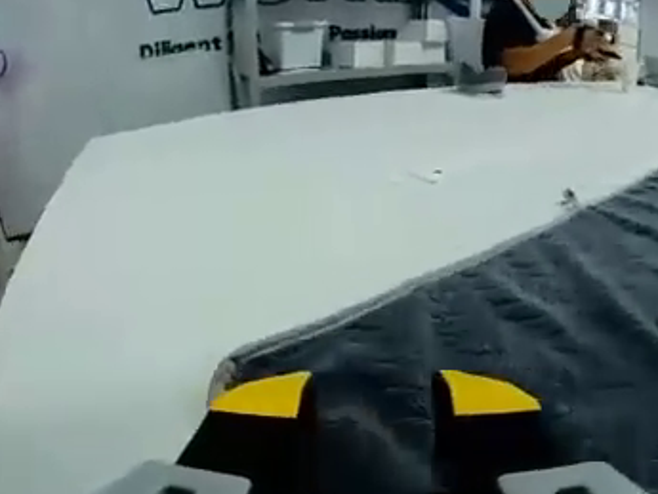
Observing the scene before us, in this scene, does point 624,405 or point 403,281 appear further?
point 403,281

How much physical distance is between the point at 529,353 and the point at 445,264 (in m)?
0.112

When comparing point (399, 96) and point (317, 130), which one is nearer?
point (317, 130)

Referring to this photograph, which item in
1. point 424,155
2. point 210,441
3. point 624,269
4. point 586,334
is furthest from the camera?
point 424,155

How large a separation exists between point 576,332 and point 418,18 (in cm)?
315.1

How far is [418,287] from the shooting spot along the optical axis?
0.852ft

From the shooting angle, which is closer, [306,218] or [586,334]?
[586,334]

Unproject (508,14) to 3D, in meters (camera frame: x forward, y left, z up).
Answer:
(1.281, -0.695, 0.913)

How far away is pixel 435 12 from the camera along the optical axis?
2694 millimetres

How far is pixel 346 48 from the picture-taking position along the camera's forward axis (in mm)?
2175

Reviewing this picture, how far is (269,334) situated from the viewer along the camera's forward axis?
24.3cm

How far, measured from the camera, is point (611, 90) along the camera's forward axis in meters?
1.088

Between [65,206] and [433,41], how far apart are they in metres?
2.377

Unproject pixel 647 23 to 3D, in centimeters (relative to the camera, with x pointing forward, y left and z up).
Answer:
(338.4, -410.3, 280.3)

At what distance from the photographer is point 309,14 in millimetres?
2378

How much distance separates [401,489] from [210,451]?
0.322 feet

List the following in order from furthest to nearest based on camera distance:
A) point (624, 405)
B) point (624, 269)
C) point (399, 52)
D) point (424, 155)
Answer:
point (399, 52) > point (424, 155) > point (624, 269) > point (624, 405)

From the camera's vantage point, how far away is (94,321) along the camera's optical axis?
25.5 cm

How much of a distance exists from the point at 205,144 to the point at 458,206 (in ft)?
1.489

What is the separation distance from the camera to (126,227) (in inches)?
15.07

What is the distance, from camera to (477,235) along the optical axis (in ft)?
1.070

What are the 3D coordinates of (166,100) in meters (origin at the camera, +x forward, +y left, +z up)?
(2.208, 1.020, 0.851)

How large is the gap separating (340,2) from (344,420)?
9.344ft
